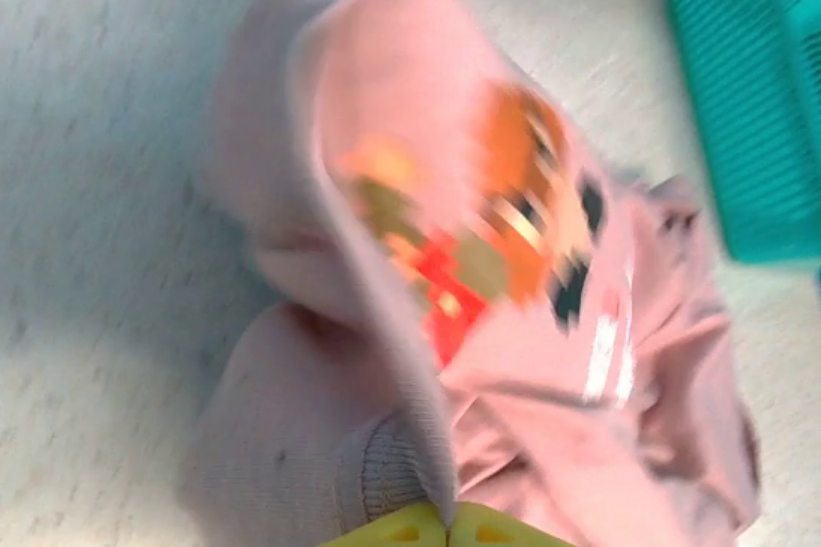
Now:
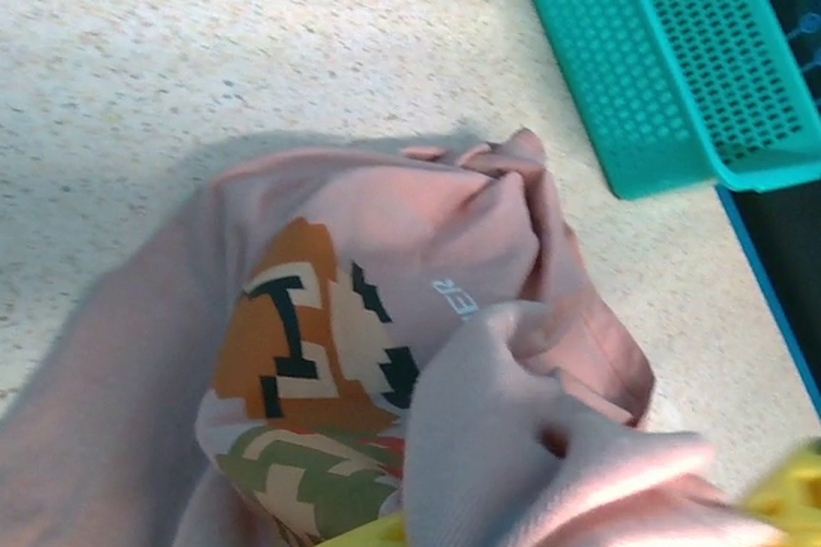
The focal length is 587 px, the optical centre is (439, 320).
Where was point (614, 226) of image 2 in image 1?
[723, 285]
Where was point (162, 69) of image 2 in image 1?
hidden
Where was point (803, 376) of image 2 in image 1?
out of view
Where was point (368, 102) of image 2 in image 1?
hidden
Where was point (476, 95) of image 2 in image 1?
[621, 131]
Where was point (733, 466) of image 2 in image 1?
out of view
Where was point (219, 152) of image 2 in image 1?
hidden
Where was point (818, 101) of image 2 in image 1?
out of view
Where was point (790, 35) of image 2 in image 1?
out of view
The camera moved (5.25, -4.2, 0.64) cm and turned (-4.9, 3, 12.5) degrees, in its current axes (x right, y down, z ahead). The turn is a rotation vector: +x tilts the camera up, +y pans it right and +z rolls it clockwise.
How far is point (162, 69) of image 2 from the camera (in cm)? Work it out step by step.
Same point in image 1: hidden, so can't triangulate
Depth by eye: about 30.8 cm
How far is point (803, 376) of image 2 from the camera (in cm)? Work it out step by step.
Same point in image 1: out of view, so can't triangulate
Depth by eye: about 63.8 cm
